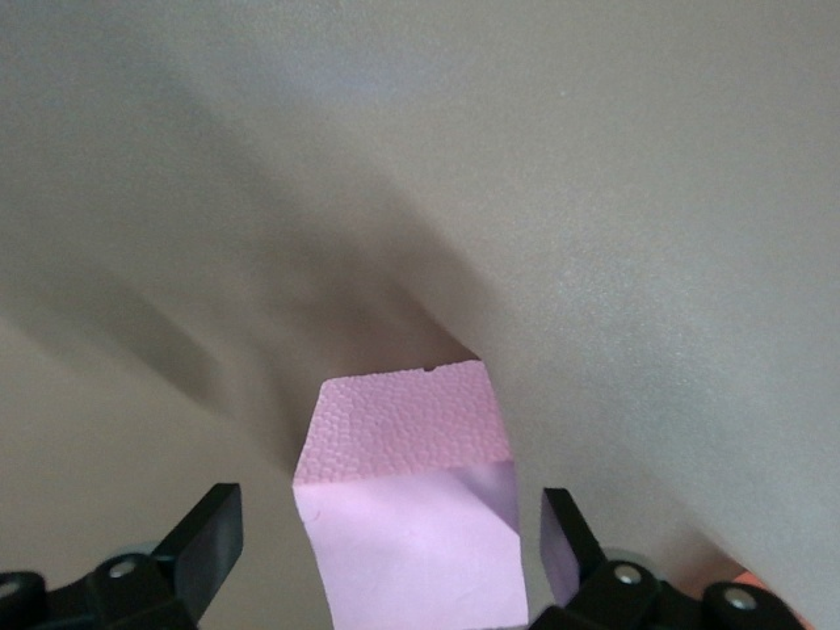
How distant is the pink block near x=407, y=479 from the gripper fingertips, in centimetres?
3.7 cm
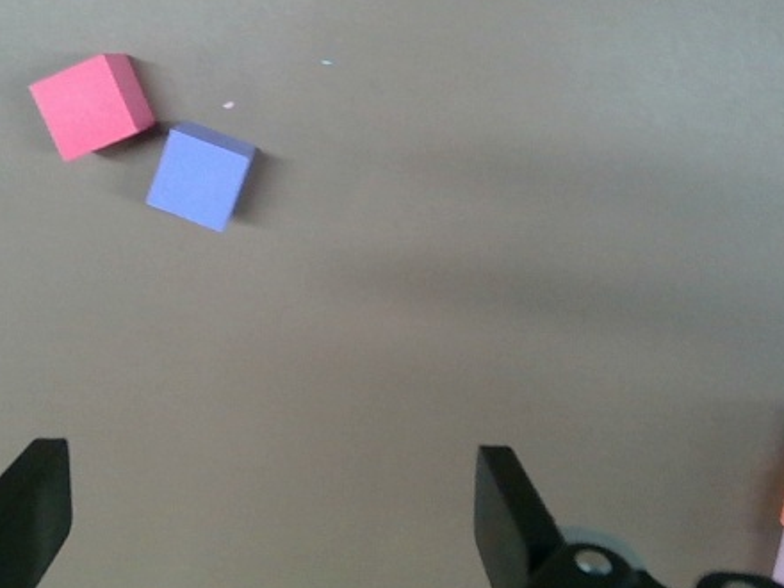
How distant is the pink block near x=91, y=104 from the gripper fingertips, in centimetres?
38.7 cm
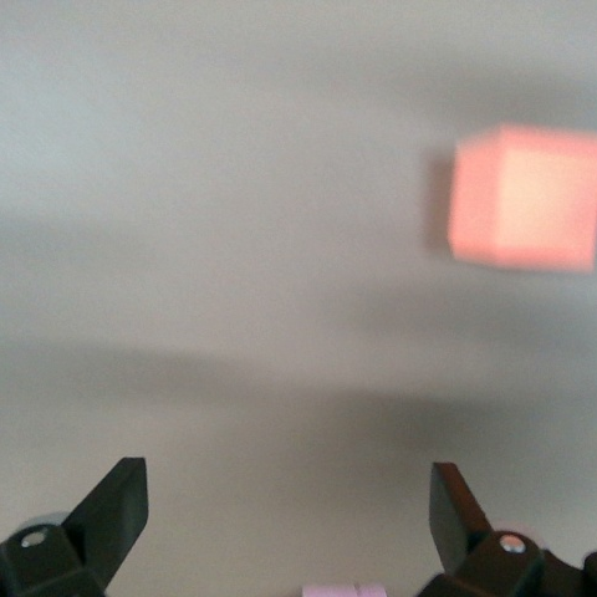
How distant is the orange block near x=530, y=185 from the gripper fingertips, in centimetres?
18.7 cm
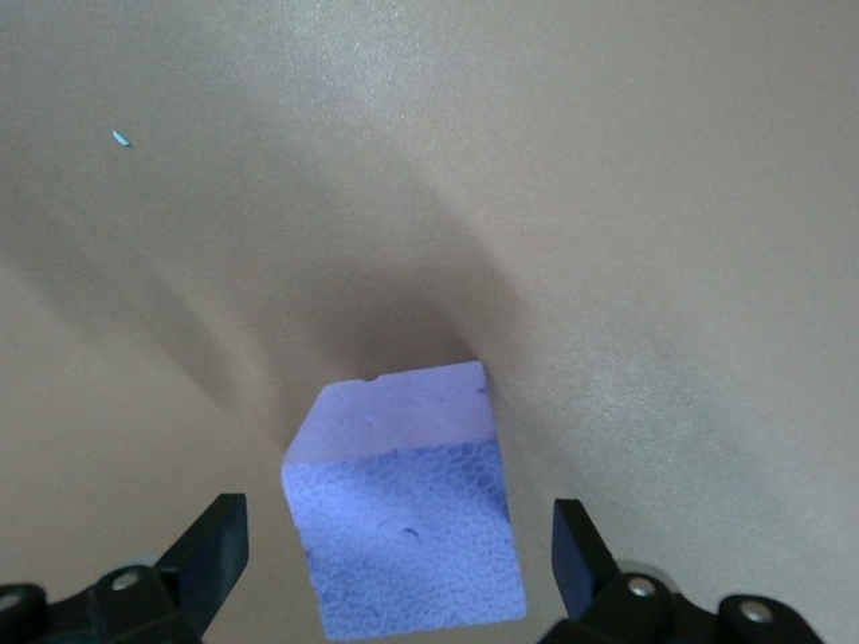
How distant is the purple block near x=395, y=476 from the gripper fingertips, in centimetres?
3.6 cm
